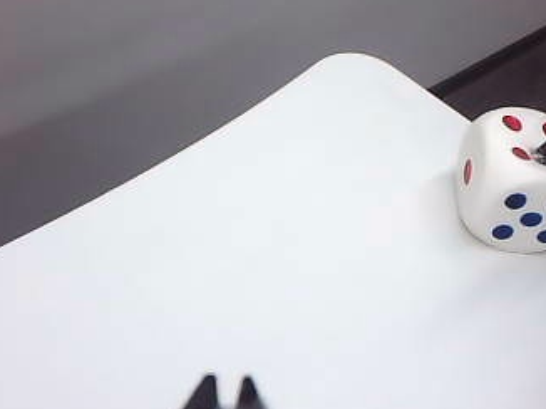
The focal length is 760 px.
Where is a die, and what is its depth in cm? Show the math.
Position in the image: (521, 203)
Edge pixels: (522, 108), (522, 252)
Size in pixels = 252 − 108 = 144 px
Real size ≈ 11.1 cm
Depth = focal length × real size ÷ size in pixels = 760 × 11.1 ÷ 144 = 58.6 cm
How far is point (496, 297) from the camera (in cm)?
55.4
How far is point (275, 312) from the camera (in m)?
0.52
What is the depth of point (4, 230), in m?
1.02
